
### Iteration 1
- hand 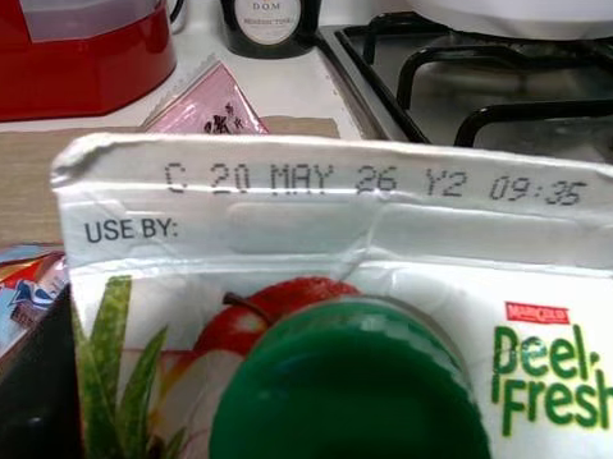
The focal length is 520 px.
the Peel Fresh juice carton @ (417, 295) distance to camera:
64 mm
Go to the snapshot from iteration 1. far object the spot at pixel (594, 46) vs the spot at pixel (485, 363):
The spot at pixel (594, 46)

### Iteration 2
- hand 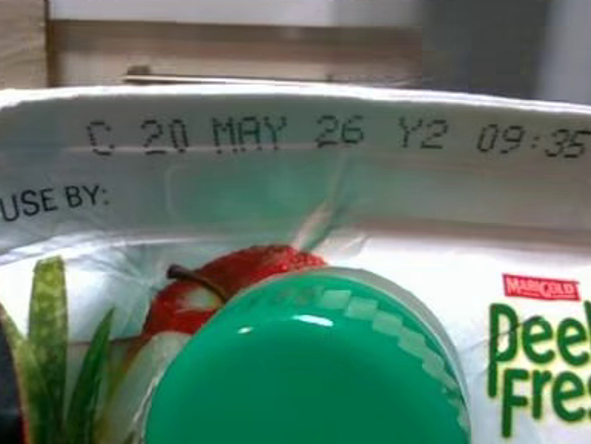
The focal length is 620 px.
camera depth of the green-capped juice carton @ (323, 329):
58 mm
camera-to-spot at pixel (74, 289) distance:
64 mm
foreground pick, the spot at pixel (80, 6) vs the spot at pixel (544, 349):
The spot at pixel (544, 349)
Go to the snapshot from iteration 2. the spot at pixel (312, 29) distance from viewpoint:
510 mm
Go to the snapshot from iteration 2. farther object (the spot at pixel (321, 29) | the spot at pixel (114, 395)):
The spot at pixel (321, 29)
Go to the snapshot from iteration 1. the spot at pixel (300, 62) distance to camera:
444 mm
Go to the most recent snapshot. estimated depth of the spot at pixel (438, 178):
69 mm
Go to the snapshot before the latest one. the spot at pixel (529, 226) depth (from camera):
64 mm
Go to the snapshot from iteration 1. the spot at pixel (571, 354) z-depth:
64 mm
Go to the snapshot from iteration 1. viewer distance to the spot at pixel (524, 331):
64 mm
